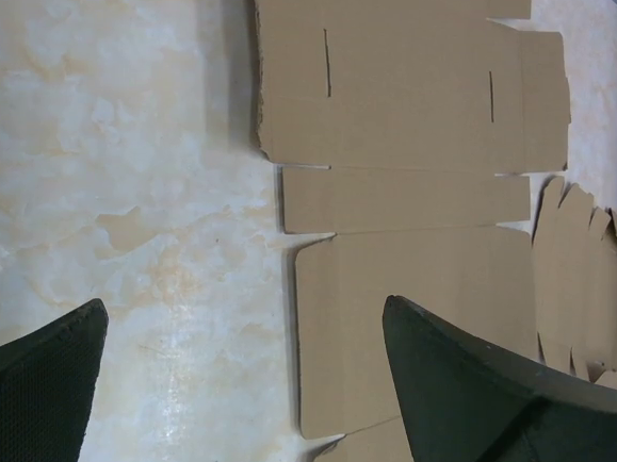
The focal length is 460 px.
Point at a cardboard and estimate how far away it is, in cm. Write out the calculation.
Position in the image: (341, 200)
Opposite edges: (406, 170), (406, 228)
Apparent span = 228 - 170 = 58 px
Actual span ≈ 5.7 cm
Distance = focal length * actual span / apparent span = 460 * 5.7 / 58 = 45.2 cm
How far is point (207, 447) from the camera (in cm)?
34.0
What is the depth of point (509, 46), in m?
0.560
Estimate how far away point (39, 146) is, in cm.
28.3
